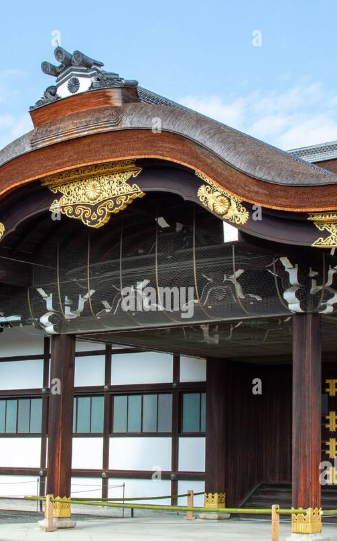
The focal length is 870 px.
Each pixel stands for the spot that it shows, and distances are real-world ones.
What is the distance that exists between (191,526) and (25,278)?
6213mm

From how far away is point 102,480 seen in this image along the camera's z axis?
75.5 feet

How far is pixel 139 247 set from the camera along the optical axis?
1611 centimetres

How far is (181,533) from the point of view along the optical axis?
632 inches

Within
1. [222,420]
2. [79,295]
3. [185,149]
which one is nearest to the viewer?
[185,149]

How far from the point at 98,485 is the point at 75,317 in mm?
7791

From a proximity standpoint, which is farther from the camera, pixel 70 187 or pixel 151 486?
pixel 151 486

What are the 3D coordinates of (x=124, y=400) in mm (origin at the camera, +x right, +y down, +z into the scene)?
(-1172, 3451, 22895)

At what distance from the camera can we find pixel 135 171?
14.7 meters

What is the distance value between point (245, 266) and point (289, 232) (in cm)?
140

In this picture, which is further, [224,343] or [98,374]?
[98,374]

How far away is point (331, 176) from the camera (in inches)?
501

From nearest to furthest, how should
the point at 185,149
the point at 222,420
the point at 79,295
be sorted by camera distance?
1. the point at 185,149
2. the point at 79,295
3. the point at 222,420

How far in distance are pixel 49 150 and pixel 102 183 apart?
1142 mm

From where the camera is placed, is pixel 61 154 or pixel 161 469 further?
pixel 161 469

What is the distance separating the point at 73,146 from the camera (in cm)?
1508

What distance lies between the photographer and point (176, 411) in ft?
71.0

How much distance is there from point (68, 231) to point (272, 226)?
509cm

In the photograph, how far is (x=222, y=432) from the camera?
20394mm

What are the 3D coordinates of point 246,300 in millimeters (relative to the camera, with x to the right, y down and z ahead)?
(1274, 486, 14174)

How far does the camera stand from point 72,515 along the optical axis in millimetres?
21960

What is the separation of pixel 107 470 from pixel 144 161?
36.1 feet

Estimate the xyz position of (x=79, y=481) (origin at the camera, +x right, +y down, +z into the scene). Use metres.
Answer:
(-2.43, 5.76, 23.41)
